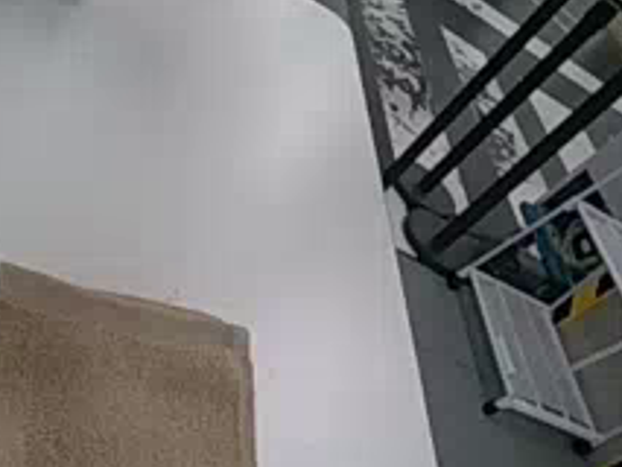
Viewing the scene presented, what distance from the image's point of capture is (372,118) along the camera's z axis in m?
2.94

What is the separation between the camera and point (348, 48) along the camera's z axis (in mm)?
845

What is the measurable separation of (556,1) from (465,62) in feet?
7.94

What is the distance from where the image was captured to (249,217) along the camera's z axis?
1.614 feet

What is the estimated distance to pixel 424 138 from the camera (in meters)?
2.29

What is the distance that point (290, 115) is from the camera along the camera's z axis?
0.64m

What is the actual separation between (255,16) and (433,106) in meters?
2.87

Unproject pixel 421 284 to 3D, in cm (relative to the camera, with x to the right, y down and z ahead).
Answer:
(36.7, 17.7, 224.7)

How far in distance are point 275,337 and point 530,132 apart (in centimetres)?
404.8

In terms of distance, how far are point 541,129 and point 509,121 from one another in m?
0.39

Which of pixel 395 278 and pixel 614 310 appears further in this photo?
pixel 614 310

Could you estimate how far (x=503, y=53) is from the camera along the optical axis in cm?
211.4

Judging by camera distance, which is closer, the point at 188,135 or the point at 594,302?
the point at 188,135

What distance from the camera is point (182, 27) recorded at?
0.63 metres

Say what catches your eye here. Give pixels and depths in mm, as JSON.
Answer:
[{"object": "towel", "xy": [106, 462], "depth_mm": 277}]

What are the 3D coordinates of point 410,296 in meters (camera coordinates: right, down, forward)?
(0.315, 0.209, 2.151)

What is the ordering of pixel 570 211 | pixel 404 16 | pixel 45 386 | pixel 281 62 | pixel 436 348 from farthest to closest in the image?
pixel 404 16, pixel 570 211, pixel 436 348, pixel 281 62, pixel 45 386

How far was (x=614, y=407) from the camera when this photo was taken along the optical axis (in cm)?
211.6
